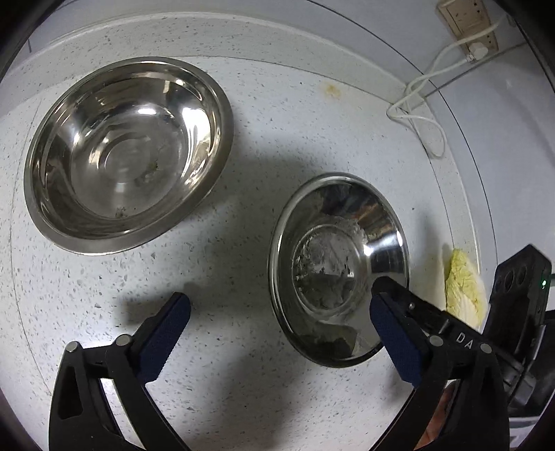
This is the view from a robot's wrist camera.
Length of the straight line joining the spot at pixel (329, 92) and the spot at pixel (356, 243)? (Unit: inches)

6.6 inches

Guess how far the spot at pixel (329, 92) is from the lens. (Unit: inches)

7.6 inches

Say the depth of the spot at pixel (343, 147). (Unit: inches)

7.1 inches

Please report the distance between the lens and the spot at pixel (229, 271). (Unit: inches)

4.5 inches

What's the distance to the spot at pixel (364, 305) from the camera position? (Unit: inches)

5.9 inches

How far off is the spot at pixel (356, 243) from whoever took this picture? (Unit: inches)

6.3 inches

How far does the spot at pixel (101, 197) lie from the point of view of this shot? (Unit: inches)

3.4 inches

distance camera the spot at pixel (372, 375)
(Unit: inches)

6.0 inches

